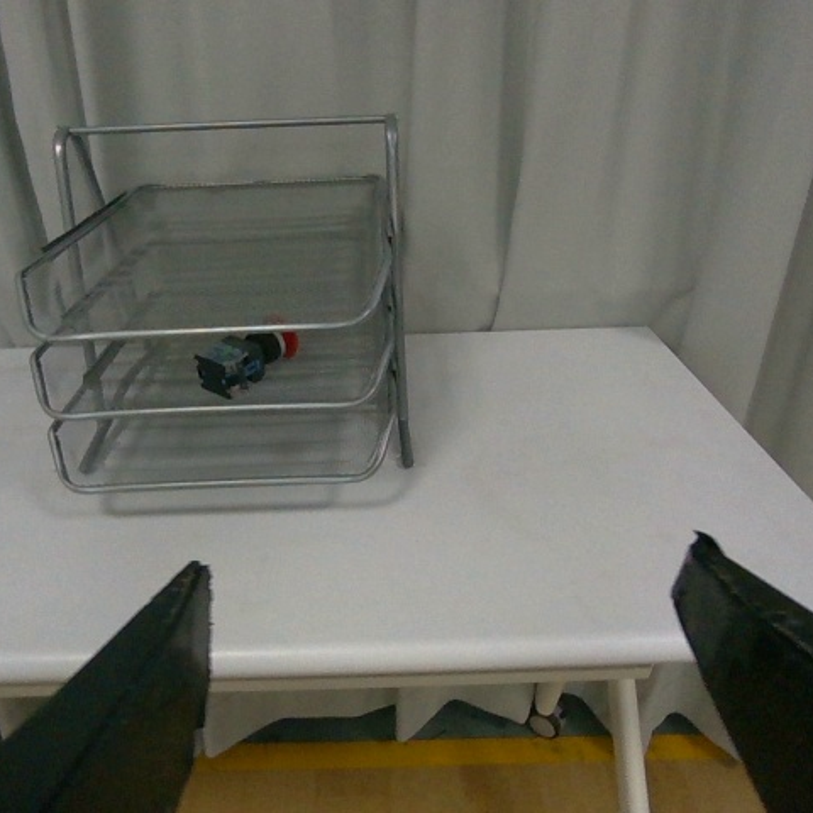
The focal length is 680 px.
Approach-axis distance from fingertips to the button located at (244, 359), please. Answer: ~14.8 in
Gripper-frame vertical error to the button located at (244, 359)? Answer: 5.7 in down
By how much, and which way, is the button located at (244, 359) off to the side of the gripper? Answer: 3.8 in left
